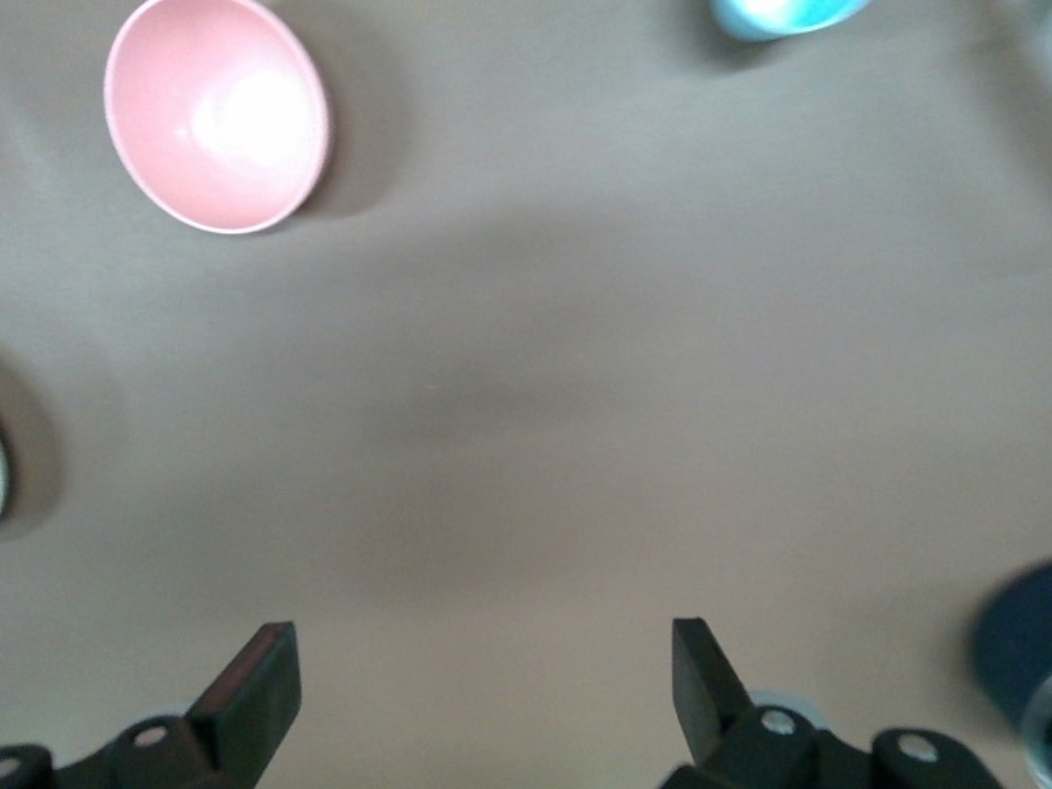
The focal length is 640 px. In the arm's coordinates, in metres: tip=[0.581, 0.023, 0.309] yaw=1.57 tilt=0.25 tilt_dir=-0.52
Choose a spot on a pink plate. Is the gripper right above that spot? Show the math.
Pink plate: at (217, 107)
Going straight down, the gripper lands at: (564, 340)
Offset right in the image ≈ -0.225 m
Offset up in the image ≈ 0.157 m
Image right, in the arm's axes = (cos(yaw), sin(yaw)) = (cos(1.57), sin(1.57)) = (0.001, 1.000)
Image up, in the arm's axes = (-sin(yaw), cos(yaw)) = (-1.000, 0.001)
Move = offset right * image right + offset up * image up = -0.225 * (0.001, 1.000) + 0.157 * (-1.000, 0.001) = (-0.157, -0.225) m
New position = tip + move = (0.581, 0.023) + (-0.157, -0.225) = (0.424, -0.202) m
Length of the move = sqrt((-0.157)^2 + (-0.225)^2) = 0.274 m
Lined up (within 0.02 m)? 0.274 >= 0.02, so no
